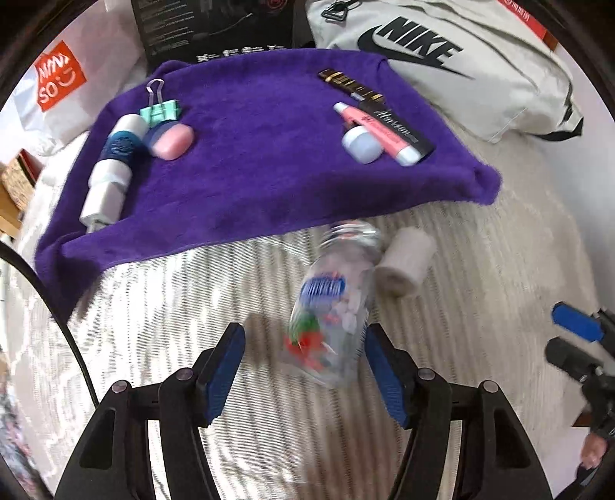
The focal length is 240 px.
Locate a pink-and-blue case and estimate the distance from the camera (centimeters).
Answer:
(171, 140), 14.7 centimeters

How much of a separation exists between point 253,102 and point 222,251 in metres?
0.156

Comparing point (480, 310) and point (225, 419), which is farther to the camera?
point (480, 310)

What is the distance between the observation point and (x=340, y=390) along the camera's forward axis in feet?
0.389

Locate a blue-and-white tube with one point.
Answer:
[112,165]

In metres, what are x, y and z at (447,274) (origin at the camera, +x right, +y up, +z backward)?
(0.101, -0.005, -0.144)

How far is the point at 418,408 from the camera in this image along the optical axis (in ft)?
0.199

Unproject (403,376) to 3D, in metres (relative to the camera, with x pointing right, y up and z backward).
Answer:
(0.035, -0.039, -0.072)

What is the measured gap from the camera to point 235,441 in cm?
10.5

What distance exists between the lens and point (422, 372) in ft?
0.239

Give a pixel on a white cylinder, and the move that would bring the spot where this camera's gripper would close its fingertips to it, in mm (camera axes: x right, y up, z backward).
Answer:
(404,265), offset (53, 35, 14)

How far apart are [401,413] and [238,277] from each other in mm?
112

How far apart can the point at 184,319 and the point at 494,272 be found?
0.230 meters

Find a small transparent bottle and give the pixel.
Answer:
[333,308]

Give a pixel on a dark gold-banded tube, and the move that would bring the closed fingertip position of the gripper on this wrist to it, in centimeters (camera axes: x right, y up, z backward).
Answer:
(348, 87), offset (4.6, 22.1, -5.9)

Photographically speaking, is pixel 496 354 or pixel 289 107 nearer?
pixel 496 354

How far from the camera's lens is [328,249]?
4.72 inches

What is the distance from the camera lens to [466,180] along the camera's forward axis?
133 mm

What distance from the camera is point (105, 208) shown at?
0.394ft

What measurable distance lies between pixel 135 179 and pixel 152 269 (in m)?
0.088

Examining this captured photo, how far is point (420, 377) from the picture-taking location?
71mm

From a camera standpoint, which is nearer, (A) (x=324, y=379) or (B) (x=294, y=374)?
(A) (x=324, y=379)

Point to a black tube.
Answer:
(400, 129)
